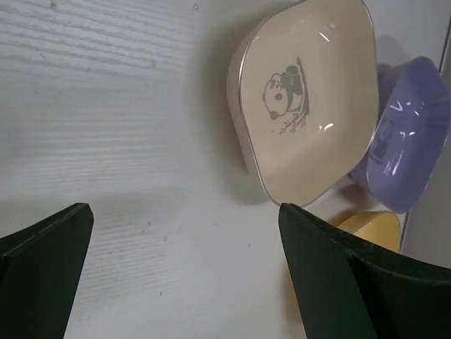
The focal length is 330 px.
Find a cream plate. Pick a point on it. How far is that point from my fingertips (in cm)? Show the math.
Where the fingertips would meet: pixel (183, 210), depth ≈ 14.9 cm
Cream plate: pixel (303, 76), depth ≈ 26.3 cm
Ahead = object depth - fingertip depth = 26.3 - 14.9 = 11.4 cm
Right of the fingertips ≈ 9.2 cm
Down from the fingertips ≈ -9.6 cm
Straight-line distance = √(ahead² + right² + down²) = √(11.4² + 9.2² + (-9.6)²) = 17.5 cm
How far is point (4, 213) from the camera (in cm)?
17.0
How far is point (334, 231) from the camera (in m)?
0.104
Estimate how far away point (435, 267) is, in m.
0.076
